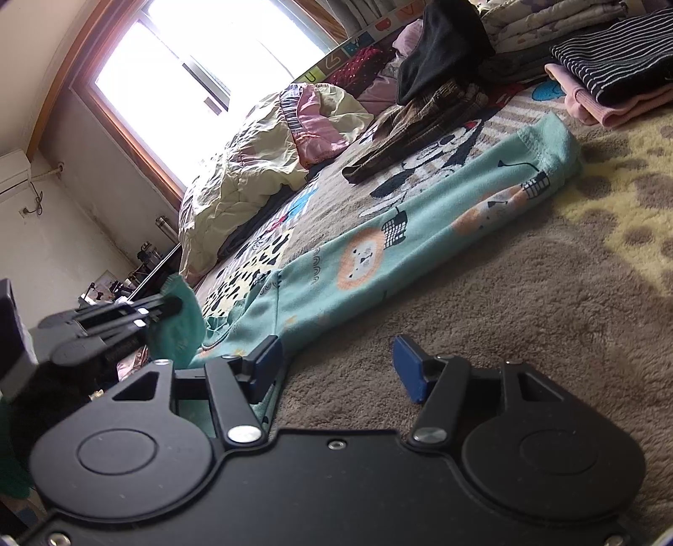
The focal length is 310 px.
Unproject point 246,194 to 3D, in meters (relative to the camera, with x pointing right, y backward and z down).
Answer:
(-0.313, -1.021, -0.264)

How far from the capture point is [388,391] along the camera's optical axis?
13.7 cm

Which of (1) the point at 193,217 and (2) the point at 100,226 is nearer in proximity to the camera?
(1) the point at 193,217

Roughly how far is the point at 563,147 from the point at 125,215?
8.329 ft

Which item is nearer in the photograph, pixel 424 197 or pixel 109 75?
pixel 424 197

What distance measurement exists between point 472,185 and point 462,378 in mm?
163

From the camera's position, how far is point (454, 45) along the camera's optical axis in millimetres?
318

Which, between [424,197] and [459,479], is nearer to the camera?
[459,479]

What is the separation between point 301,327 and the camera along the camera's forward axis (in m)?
0.215

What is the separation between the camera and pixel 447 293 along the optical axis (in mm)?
157

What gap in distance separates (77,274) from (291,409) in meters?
2.376

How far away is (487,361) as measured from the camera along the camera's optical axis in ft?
0.361

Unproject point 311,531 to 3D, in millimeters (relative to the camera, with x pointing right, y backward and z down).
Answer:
(-4, -35, 38)

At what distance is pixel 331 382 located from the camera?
0.562 ft

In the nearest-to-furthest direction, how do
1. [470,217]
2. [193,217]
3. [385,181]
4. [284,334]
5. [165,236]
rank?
[470,217] < [284,334] < [385,181] < [193,217] < [165,236]

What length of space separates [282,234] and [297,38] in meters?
1.502

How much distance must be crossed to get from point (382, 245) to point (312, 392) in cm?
12.2

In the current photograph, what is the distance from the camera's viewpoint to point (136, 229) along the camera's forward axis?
79.06 inches

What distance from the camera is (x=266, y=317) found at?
28.6cm

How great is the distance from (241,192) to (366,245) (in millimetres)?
878

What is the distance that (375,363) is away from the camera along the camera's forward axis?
15.8 cm

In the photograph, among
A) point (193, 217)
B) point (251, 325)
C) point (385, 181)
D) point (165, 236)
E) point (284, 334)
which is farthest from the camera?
point (165, 236)

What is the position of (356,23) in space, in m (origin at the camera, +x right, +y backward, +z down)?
(0.096, -1.239, -1.278)
